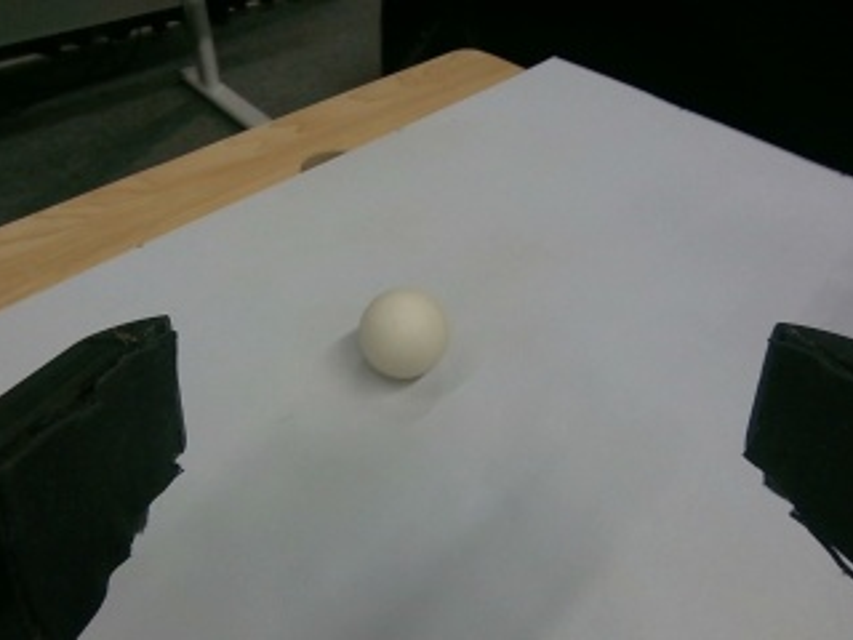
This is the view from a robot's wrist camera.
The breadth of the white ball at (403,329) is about 0.038 meters.
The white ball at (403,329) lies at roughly 0.244 meters from the camera.
